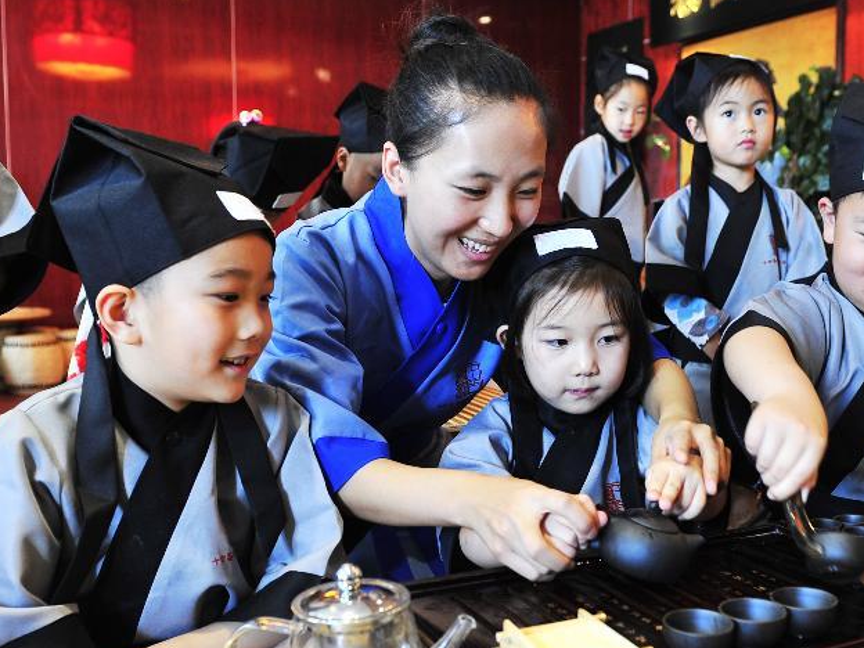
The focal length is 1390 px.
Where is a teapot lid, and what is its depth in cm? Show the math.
Pixel: (351, 598)
Endpoints: (291, 605), (407, 593)
Span in the image = sqrt((407 - 291)**2 + (605 - 593)**2) = 117 px
Real span ~ 9.7 cm
Distance = focal length * real span / span in the image = 1390 * 9.7 / 117 = 115.2 cm
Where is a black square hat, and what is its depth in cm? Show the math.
Pixel: (135, 205)
Endpoints: (38, 208), (251, 202)
Span in the image = sqrt((251 - 38)**2 + (208 - 202)**2) = 213 px
Real span ~ 22.9 cm
Distance = focal length * real span / span in the image = 1390 * 22.9 / 213 = 149.4 cm
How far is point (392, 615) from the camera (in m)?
1.154
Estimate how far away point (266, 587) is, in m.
1.568
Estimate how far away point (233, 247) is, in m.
1.506
